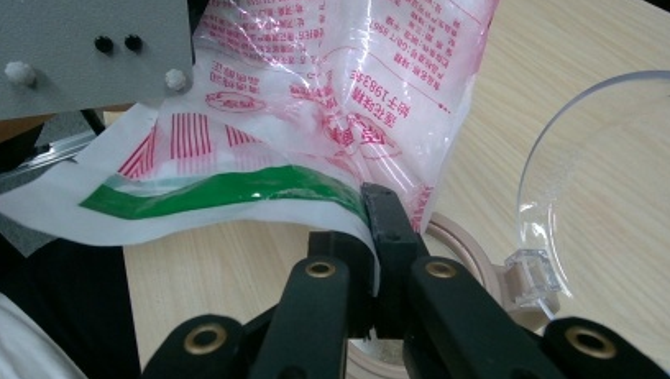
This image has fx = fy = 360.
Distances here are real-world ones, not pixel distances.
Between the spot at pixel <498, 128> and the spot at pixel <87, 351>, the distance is 0.401 m.
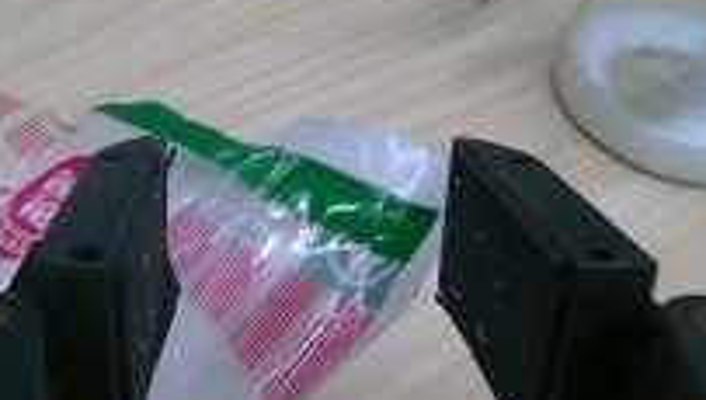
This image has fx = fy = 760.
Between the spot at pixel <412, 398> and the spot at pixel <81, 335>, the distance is 0.126 m.
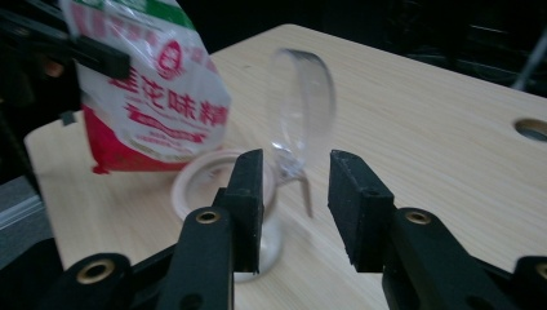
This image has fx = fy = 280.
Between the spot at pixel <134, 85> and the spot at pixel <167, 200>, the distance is 0.152 m.
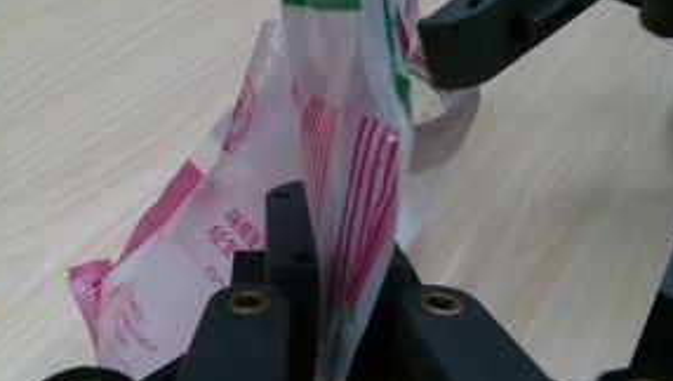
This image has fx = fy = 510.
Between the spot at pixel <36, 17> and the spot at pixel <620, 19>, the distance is 0.477 m.
